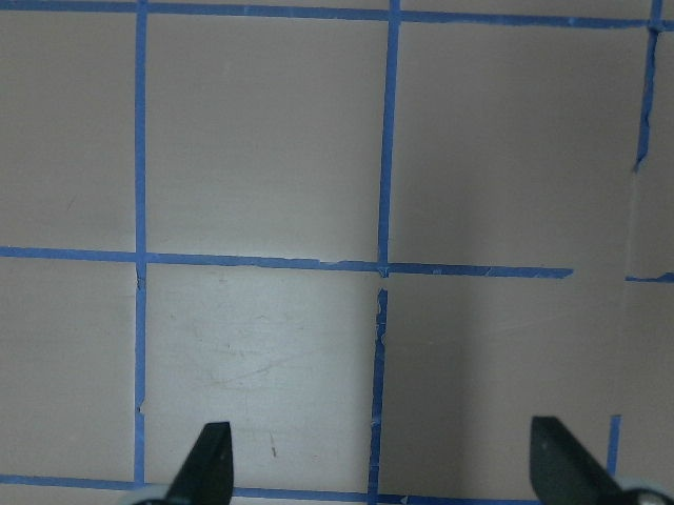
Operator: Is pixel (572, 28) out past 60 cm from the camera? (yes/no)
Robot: No
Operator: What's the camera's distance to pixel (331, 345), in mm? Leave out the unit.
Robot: 489
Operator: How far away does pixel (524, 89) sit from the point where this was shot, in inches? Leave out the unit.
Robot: 18
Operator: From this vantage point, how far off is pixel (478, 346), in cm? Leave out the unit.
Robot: 49
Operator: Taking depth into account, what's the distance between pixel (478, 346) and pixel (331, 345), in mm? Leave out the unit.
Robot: 147
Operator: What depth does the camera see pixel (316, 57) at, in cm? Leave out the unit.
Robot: 46
